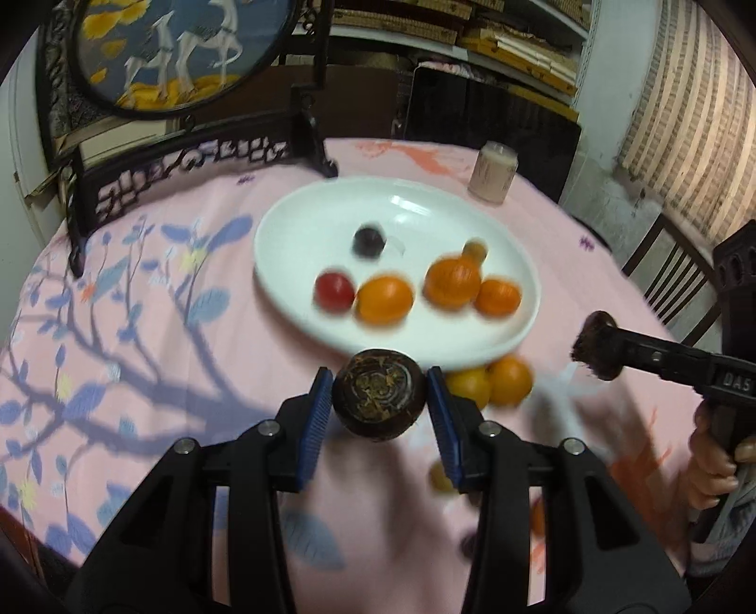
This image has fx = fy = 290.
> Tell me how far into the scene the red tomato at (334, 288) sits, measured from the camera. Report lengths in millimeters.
Roughly 196 millimeters.
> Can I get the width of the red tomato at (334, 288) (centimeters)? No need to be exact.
Approximately 3 centimeters.
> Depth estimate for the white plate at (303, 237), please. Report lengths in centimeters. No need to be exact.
Roughly 26 centimeters.
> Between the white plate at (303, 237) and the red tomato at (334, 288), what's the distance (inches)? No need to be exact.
Somewhere around 4 inches.
